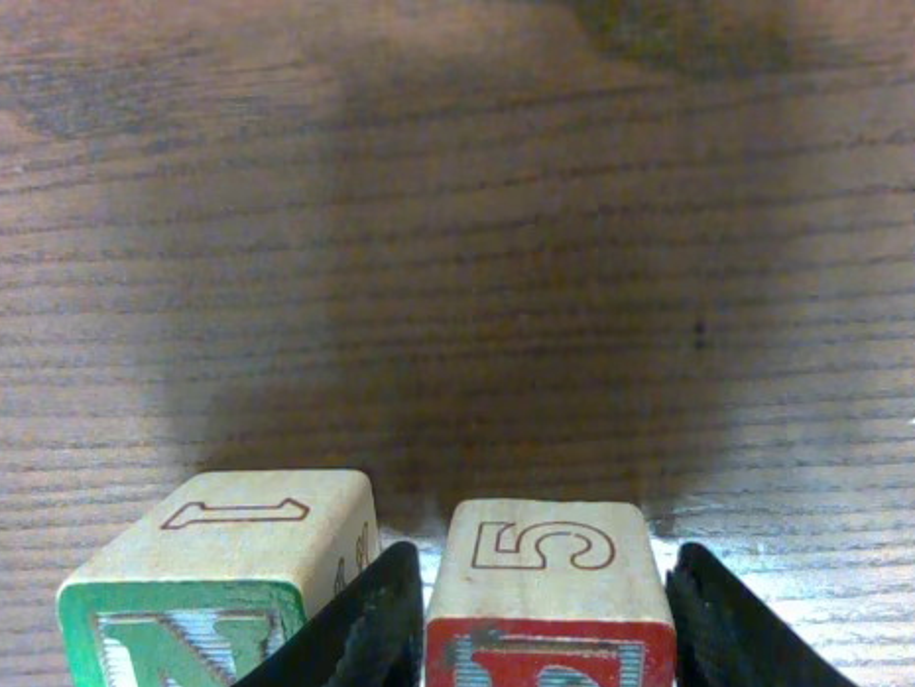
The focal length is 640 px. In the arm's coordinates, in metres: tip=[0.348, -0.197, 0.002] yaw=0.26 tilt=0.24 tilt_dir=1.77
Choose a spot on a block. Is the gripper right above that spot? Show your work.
Block: at (549, 630)
Spot straight below the gripper: (533, 581)
Error right in the picture ≈ 0.002 m
Error up in the picture ≈ 0.008 m, after correcting for the viewing angle (in raw pixels, the point is below the landing spot)
Picture right, in the arm's axes = (cos(yaw), sin(yaw)) = (cos(0.26), sin(0.26)) = (0.966, 0.257)
Picture up, in the arm's axes = (-sin(yaw), cos(yaw)) = (-0.257, 0.966)
Move = error right × picture right + error up × picture up = 0.002 × (0.966, 0.257) + 0.008 × (-0.257, 0.966) = (0.000, 0.008) m
Goal = tip + move = (0.348, -0.197) + (0.000, 0.008) = (0.348, -0.189) m
Length of the move = √(0.000² + 0.008²) = 0.008 m
Lined up (within 0.02 m)? 0.008 < 0.02, so yes
